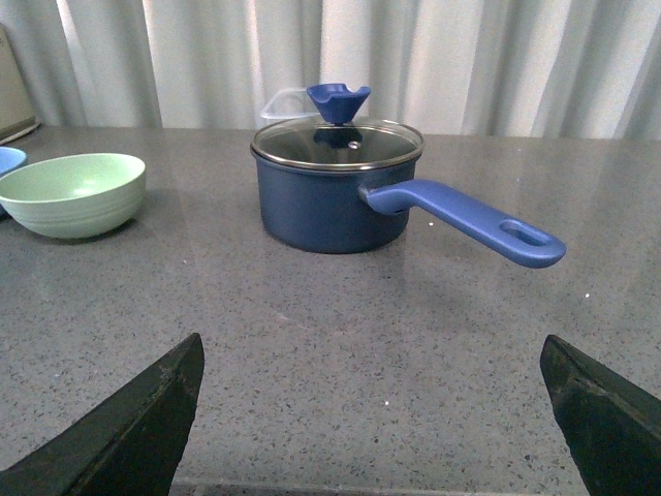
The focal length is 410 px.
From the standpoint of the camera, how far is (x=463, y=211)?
26.1cm

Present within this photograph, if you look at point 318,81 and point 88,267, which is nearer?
point 88,267

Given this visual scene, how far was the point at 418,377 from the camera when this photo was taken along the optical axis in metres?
0.266

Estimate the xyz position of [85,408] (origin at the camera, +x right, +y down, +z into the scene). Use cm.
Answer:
(-14.7, 9.3, 24.4)

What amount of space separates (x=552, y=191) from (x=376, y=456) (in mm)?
455

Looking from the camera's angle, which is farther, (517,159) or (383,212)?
(517,159)

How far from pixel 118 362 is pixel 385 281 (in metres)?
0.214

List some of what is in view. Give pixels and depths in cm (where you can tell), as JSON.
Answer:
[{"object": "green bowl", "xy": [71, 192]}, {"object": "long blue handle", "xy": [470, 219], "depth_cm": 25.2}]

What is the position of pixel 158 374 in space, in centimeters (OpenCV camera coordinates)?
(-3.4, 2.4, 8.2)

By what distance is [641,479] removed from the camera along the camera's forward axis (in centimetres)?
7.2

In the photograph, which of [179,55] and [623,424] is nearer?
[623,424]

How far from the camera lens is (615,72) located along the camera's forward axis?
2.345 feet

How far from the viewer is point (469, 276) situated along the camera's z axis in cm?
36.5

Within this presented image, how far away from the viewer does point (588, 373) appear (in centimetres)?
8.3

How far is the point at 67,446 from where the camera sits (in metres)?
0.064

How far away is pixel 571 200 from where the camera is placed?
1.673ft

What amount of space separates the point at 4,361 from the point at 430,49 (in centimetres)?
71.4

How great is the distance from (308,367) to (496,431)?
0.391 feet
